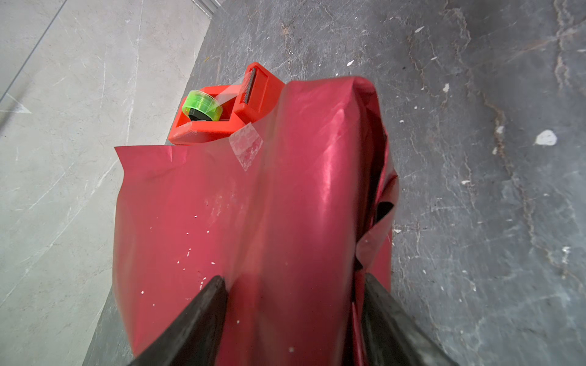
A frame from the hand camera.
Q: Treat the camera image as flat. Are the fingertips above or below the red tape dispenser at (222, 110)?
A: In the camera image, the fingertips are below the red tape dispenser at (222, 110).
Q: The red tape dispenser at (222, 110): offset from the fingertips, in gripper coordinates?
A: The gripper should go 2.8 in left, 1.8 in up and 6.3 in forward.
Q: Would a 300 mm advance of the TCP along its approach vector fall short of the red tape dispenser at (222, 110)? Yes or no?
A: no
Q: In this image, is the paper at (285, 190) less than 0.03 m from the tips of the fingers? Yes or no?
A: no
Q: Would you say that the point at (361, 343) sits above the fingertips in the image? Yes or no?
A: No.
